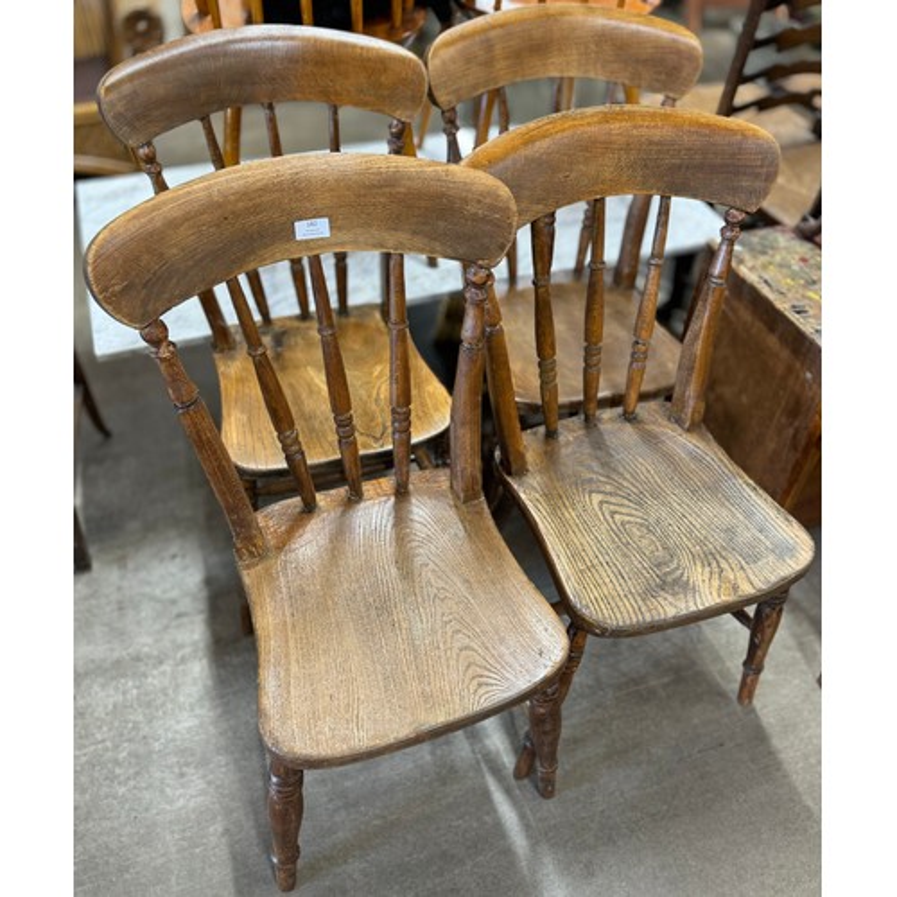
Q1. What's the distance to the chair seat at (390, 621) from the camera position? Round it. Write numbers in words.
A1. Five feet.

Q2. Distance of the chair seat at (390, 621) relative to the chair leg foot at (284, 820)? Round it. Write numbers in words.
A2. One foot.

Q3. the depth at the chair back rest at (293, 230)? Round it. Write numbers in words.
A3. Four feet.

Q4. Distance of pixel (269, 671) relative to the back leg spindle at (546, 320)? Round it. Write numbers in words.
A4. Two feet.

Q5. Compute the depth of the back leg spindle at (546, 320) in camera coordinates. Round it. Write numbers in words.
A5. Five feet.

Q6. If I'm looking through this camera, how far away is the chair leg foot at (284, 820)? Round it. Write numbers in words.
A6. Five feet.

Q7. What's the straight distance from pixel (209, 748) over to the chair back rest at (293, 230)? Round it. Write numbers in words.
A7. Three feet.

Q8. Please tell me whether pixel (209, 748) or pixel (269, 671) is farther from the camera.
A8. Pixel (209, 748).

